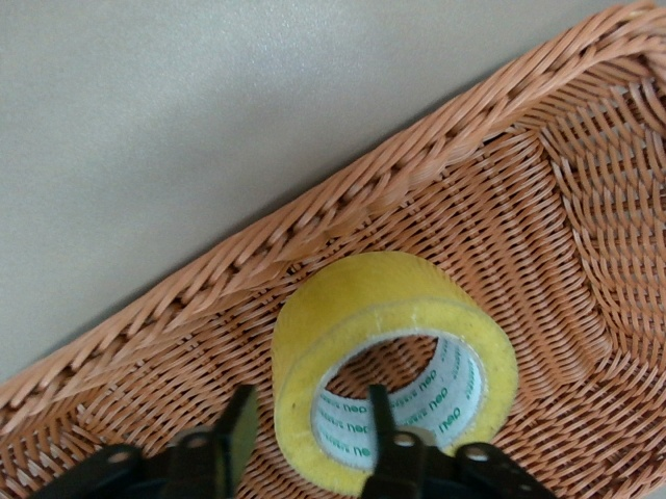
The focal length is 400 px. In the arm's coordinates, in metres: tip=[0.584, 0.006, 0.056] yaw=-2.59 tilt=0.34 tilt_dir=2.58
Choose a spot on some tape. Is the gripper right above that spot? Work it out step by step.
Tape: pixel (365, 301)
Going straight down, the gripper lands at: (310, 406)
Error right in the image ≈ 0.023 m
Error up in the image ≈ 0.045 m
Image right, in the arm's axes = (cos(yaw), sin(yaw)) = (cos(-2.59), sin(-2.59)) = (-0.852, -0.524)
Image up, in the arm's axes = (-sin(yaw), cos(yaw)) = (0.524, -0.852)
Move = error right × image right + error up × image up = 0.023 × (-0.852, -0.524) + 0.045 × (0.524, -0.852) = (0.004, -0.050) m
New position = tip + move = (0.584, 0.006) + (0.004, -0.050) = (0.588, -0.044) m
Length of the move = √(0.004² + (-0.050)²) = 0.050 m
Lined up (within 0.02 m)? 0.050 ≥ 0.02, so no
